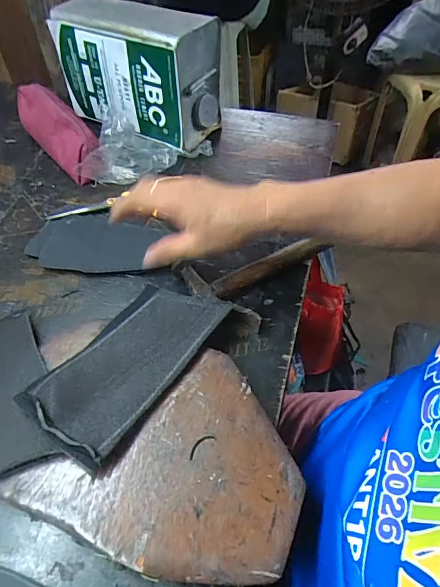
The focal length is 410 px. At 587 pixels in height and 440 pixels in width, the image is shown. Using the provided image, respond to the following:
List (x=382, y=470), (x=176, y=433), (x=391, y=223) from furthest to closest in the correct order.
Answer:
(x=391, y=223)
(x=176, y=433)
(x=382, y=470)

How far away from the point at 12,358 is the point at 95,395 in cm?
9.3

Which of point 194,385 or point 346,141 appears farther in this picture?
point 346,141

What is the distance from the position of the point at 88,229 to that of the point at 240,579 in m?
0.404

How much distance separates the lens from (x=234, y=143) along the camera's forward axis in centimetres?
63.6

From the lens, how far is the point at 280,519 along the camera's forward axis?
0.286 meters

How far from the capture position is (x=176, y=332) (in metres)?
0.383

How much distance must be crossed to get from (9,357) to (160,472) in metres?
0.177

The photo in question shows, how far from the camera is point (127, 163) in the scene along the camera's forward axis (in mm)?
578

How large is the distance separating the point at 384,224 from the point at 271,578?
29.0 centimetres

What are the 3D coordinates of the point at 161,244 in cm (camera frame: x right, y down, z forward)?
(-5.5, -4.7, 38.8)

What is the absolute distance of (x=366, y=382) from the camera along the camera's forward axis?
1160 mm

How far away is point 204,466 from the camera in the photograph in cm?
31.2

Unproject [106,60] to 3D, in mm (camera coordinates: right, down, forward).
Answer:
(-162, -333, 587)

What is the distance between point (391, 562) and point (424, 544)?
0.023 m

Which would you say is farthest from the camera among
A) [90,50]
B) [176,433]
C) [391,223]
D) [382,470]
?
[90,50]

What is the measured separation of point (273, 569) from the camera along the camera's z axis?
0.268m

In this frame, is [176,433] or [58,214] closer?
[176,433]

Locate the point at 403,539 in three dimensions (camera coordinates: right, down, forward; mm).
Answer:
(94, 126, 209)

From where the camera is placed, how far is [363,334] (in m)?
1.191

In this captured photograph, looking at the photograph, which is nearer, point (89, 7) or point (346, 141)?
point (89, 7)

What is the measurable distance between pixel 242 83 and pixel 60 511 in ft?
7.430

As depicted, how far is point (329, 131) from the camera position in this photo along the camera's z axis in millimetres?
656
